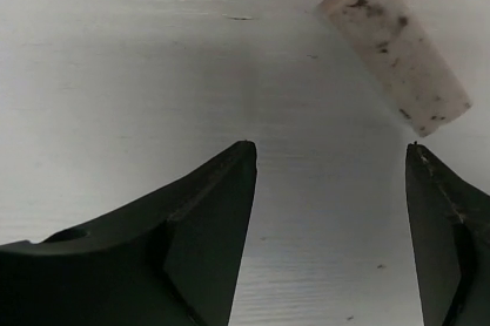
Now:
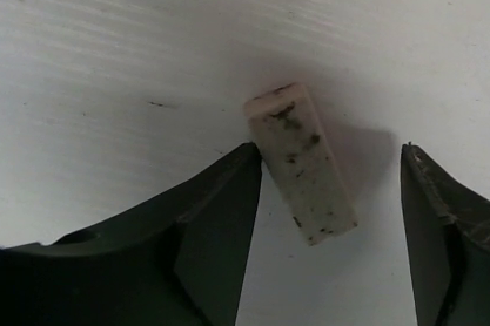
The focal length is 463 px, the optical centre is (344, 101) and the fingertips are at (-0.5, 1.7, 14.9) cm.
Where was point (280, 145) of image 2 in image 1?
[367, 37]
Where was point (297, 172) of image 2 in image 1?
[392, 62]
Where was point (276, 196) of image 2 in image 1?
[378, 91]
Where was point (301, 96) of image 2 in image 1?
out of view
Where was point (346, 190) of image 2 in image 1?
[450, 70]
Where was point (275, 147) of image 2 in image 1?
[363, 39]
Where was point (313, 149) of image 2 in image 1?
[403, 33]
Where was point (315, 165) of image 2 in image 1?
[410, 50]
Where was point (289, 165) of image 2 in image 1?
[382, 56]
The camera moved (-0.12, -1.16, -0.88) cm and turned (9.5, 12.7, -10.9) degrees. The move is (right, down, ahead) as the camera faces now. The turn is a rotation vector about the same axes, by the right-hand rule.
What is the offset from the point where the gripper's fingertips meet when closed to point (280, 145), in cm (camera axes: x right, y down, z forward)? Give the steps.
Match in image 1: (367, 37)
Lens distortion: small
Without the rotation = (367, 37) rotated by (-9.5, -12.7, 10.9) degrees = (269, 109)
Shift in y = 109 - 145 = -36 px
Pixels from centre = 109 - 101 = 8 px
Depth = (focal length * move down - pixels from centre * move ahead) / shift = (463 * (-1.16) - 8 * (-0.88)) / (-36) = (-537.08 - (-7.04)) / (-36) = -530.04 / (-36) = 14.7 cm
Right of the camera = (x - centre x) * depth / focal length = (280 - 344) * 14.7 / 463 = -2.0 cm
Down from the camera = (y - centre y) * depth / focal length = (145 - 101) * 14.7 / 463 = 1.4 cm
From the fingertips = (right, down, depth) - fingertips = (-2.0, 1.4, 14.7) - (-0.5, 1.7, 14.9) = (-1.5, -0.3, -0.2) cm
Would the fingertips close on that exact spot? yes
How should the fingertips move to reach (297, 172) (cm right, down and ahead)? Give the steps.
Match in image 1: (392, 62)
Lens distortion: small
Without the rotation = (392, 62) rotated by (-9.5, -12.7, 10.9) degrees = (289, 139)
Shift in y = 139 - 172 = -33 px
Pixels from centre = 139 - 101 = 38 px
Depth = (focal length * move down - pixels from centre * move ahead) / shift = (463 * (-1.16) - 38 * (-0.88)) / (-33) = (-537.08 - (-33.44)) / (-33) = -503.64 / (-33) = 15.3 cm
Right of the camera = (x - centre x) * depth / focal length = (297 - 344) * 15.3 / 463 = -1.6 cm
Down from the camera = (y - centre y) * depth / focal length = (172 - 101) * 15.3 / 463 = 2.3 cm
From the fingertips = (right, down, depth) - fingertips = (-1.6, 2.3, 15.3) - (-0.5, 1.7, 14.9) = (-1.1, 0.6, 0.4) cm
Would the fingertips close on that exact spot? yes
